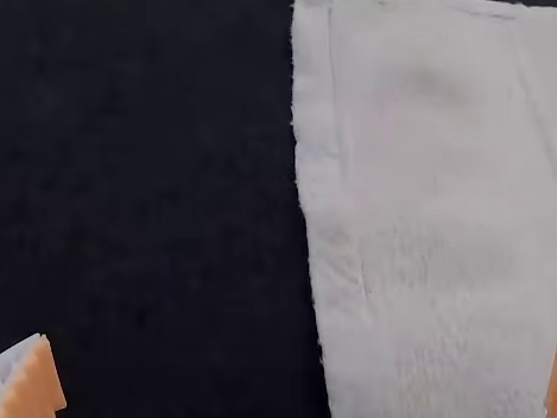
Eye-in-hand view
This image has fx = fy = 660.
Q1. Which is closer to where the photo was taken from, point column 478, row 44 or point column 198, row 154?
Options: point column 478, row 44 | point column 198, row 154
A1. point column 198, row 154

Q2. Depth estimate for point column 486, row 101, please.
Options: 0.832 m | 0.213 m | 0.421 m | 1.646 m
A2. 0.213 m

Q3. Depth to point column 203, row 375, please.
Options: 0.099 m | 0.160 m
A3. 0.160 m

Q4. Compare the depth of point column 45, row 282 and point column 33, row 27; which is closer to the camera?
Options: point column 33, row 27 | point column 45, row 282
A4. point column 45, row 282

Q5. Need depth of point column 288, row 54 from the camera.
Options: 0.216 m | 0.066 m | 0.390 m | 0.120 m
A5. 0.216 m

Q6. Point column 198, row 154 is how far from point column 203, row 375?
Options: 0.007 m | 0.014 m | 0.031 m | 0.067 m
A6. 0.067 m

